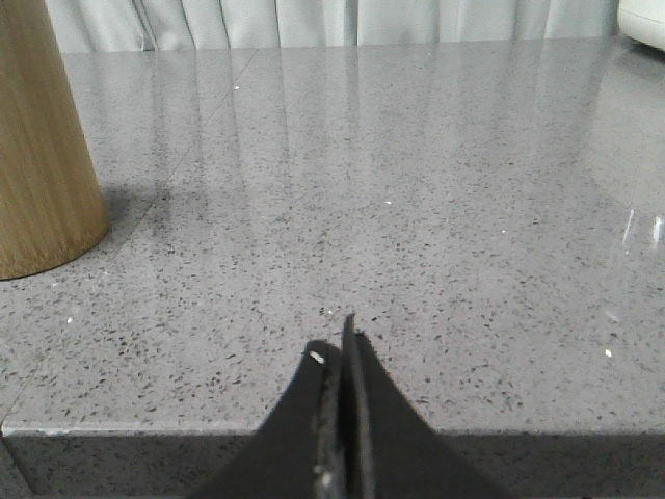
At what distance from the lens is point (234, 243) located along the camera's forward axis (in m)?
0.28

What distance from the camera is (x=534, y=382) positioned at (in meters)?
0.19

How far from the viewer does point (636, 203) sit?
30.2cm

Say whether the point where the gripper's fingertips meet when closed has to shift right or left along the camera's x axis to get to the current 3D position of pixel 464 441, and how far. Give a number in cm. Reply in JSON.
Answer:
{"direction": "right", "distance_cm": 4.3}

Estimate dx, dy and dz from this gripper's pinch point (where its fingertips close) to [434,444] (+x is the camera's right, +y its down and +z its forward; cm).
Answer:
(1.2, -0.3, -4.4)

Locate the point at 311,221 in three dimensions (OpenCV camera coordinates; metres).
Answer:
(-0.011, -0.009, 0.298)

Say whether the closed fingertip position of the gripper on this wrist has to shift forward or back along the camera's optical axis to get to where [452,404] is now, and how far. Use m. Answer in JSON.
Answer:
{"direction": "forward", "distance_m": 0.065}

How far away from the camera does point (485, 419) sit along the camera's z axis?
0.576ft

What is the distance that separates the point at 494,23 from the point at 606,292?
575 millimetres

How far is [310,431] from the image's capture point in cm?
7.7

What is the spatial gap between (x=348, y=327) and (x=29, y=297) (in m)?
0.18

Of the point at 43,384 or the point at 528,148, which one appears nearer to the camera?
the point at 43,384

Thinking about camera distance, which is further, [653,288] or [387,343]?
[653,288]

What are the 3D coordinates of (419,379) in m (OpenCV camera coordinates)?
(0.034, 0.053, 0.192)

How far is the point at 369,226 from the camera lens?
290mm

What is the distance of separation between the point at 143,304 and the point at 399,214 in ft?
0.49

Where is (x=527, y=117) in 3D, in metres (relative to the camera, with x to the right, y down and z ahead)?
(0.167, -0.101, 0.435)

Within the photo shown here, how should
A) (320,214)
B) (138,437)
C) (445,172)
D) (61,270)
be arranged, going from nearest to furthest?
(138,437) → (61,270) → (320,214) → (445,172)

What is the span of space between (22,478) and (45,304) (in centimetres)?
8.0

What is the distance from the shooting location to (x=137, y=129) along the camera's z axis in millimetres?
445

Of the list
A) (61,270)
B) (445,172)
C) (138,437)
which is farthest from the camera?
(445,172)

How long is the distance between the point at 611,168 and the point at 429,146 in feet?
0.40

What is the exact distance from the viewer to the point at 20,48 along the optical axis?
0.22 metres

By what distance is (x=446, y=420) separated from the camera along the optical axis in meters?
0.18

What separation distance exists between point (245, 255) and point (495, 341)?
13.1 cm

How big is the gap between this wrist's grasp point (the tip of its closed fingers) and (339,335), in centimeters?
9.8
